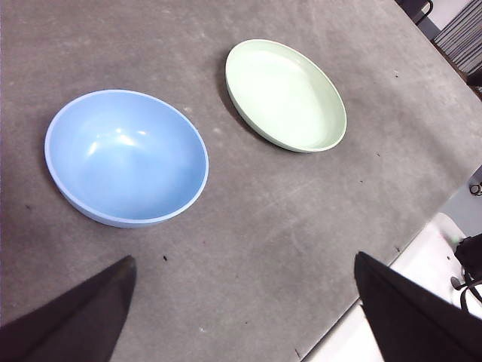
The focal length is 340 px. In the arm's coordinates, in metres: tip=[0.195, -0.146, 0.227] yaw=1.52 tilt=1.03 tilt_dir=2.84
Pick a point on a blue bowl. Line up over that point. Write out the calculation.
Blue bowl: at (126, 157)
Where the gripper would land: (149, 356)
Error right in the image ≈ -0.057 m
Error up in the image ≈ 0.172 m
Image right, in the arm's axes = (cos(yaw), sin(yaw)) = (cos(1.52), sin(1.52)) = (0.051, 0.999)
Image up, in the arm's axes = (-sin(yaw), cos(yaw)) = (-0.999, 0.051)
Move = error right · image right + error up · image up = -0.057 · (0.051, 0.999) + 0.172 · (-0.999, 0.051) = (-0.175, -0.048) m
New position = tip + move = (0.195, -0.146) + (-0.175, -0.048) = (0.020, -0.194) m
Distance to move = √((-0.175)² + (-0.048)²) = 0.181 m
Lined up to begin with (within 0.02 m)? 0.181 ≥ 0.02, so no
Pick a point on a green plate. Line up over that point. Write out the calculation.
Green plate: at (282, 93)
Where the gripper would land: (149, 356)
Error right in the image ≈ 0.136 m
Error up in the image ≈ 0.364 m
Image right, in the arm's axes = (cos(yaw), sin(yaw)) = (cos(1.52), sin(1.52)) = (0.051, 0.999)
Image up, in the arm's axes = (-sin(yaw), cos(yaw)) = (-0.999, 0.051)
Move = error right · image right + error up · image up = 0.136 · (0.051, 0.999) + 0.364 · (-0.999, 0.051) = (-0.357, 0.154) m
New position = tip + move = (0.195, -0.146) + (-0.357, 0.154) = (-0.162, 0.008) m
Distance to move = √((-0.357)² + 0.154²) = 0.389 m
Lined up to begin with (within 0.02 m)? 0.389 ≥ 0.02, so no
